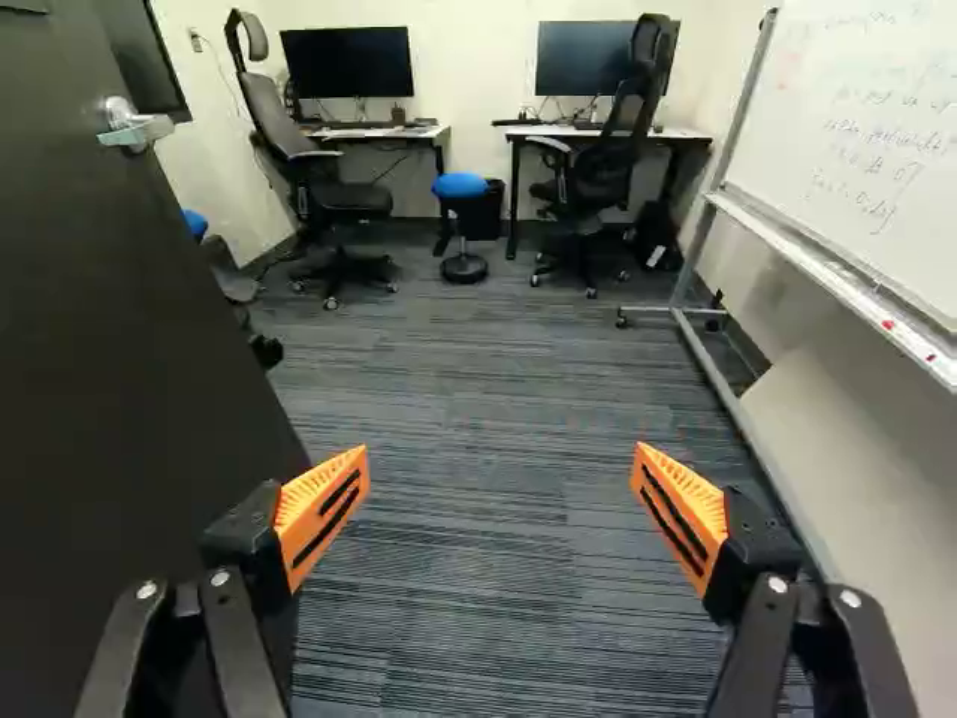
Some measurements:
Prompt: With two side-by-side cameras at this spot, which would have the bigger pixel offset between views: the monitor or the silver handle?
Response: the silver handle

Prompt: Does the right side of the frame lie nearer to the silver handle than the left side does?
Response: no

Prompt: A person stands in front of the camera, facing it. Which of their hands, left or right, is farther from the silver handle?
Response: left

